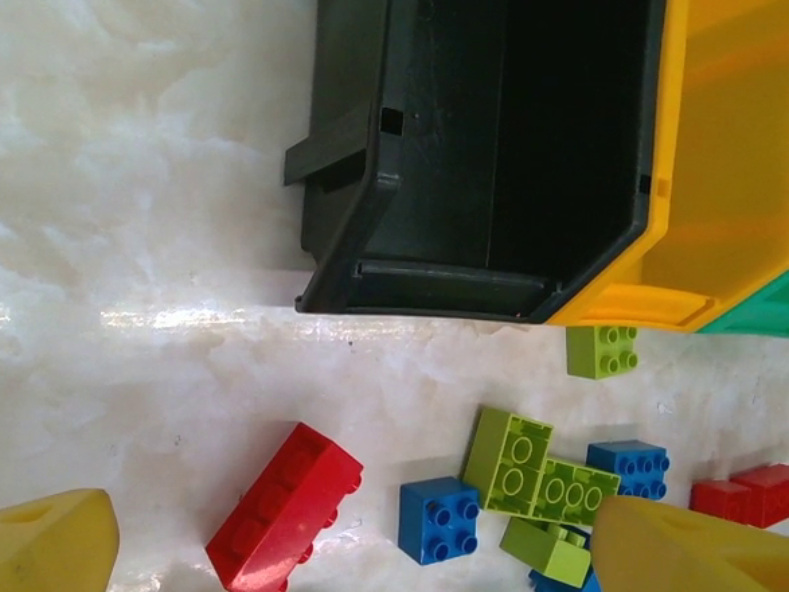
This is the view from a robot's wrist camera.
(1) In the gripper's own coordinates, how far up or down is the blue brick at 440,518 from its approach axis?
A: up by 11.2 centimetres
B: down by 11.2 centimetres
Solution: B
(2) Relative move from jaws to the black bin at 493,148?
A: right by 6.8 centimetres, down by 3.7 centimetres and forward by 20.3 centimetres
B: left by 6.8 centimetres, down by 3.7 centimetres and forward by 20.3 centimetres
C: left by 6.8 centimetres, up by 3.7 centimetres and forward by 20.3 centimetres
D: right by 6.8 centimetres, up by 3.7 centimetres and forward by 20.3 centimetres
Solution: D
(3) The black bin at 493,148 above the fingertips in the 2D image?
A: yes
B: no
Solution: A
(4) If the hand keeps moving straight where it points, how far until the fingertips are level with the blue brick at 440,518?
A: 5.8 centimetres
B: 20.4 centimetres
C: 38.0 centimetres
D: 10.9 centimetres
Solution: D
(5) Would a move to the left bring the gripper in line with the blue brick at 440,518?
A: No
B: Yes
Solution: A
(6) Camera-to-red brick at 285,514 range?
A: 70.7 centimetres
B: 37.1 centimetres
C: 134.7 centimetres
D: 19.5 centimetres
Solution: D
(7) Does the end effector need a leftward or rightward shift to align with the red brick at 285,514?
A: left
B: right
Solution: A
